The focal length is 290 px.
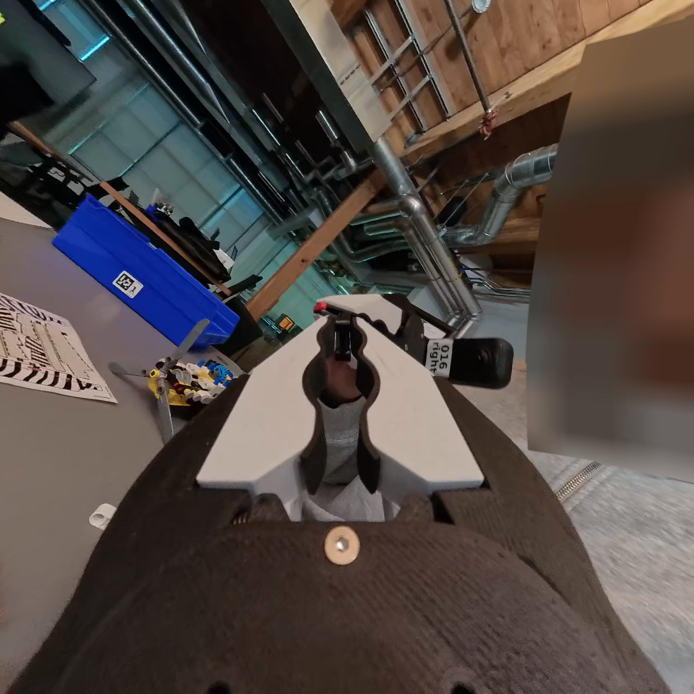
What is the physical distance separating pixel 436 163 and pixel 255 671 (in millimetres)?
3905

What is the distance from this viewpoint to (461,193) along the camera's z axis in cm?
334.0

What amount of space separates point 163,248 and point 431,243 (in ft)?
7.461

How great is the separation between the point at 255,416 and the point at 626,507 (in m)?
0.313

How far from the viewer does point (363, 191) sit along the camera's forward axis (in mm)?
3157

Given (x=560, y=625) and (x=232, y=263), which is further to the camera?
(x=232, y=263)

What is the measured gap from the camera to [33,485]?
146 mm

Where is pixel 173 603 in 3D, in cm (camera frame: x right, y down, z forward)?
(-2.6, 3.8, 4.4)

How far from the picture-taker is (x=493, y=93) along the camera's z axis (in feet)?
7.829

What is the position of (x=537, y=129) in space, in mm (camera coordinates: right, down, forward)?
(1547, -1764, 2363)

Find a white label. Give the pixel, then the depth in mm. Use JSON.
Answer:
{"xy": [440, 355], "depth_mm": 289}

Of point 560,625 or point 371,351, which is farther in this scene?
point 371,351

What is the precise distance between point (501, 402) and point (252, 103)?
5.161 m

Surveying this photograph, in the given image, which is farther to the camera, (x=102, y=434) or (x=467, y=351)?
(x=467, y=351)

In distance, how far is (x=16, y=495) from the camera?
0.449ft

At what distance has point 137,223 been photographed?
1.479m

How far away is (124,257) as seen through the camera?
498mm

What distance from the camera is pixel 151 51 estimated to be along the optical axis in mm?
4765
